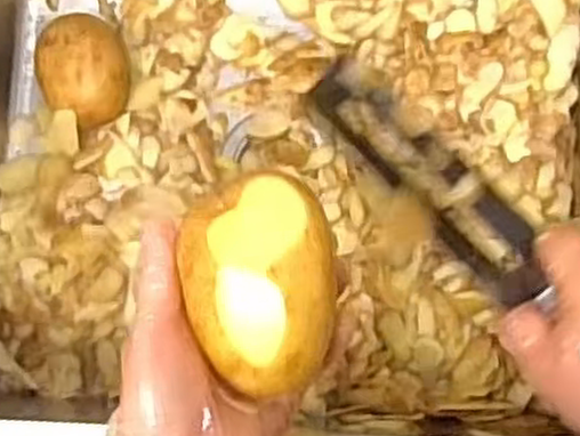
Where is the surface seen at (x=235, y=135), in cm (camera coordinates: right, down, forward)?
(-5.0, -7.6, 79.3)

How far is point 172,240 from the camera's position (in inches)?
15.10

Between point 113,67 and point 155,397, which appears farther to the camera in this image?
point 113,67

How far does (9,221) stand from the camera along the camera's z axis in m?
0.748

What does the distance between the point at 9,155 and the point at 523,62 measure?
46.2cm

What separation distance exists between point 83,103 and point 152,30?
10.5 centimetres

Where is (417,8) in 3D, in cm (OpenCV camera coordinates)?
(11.5, -18.9, 78.7)

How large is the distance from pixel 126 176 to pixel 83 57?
108 mm

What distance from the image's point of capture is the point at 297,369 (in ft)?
1.201

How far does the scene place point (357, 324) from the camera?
710 mm

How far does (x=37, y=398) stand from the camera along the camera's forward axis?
0.743 m

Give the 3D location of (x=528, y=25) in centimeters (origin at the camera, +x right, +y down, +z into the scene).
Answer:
(20.6, -16.6, 75.3)

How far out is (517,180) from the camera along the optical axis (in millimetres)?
738

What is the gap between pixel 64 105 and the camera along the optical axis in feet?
2.417

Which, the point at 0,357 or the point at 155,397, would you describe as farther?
the point at 0,357

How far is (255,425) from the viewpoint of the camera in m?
0.385

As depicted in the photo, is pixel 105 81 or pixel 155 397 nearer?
pixel 155 397

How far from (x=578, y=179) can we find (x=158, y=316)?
47.0 centimetres

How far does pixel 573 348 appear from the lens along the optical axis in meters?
0.385

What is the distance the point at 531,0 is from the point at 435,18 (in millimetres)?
84

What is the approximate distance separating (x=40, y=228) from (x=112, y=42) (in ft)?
0.568
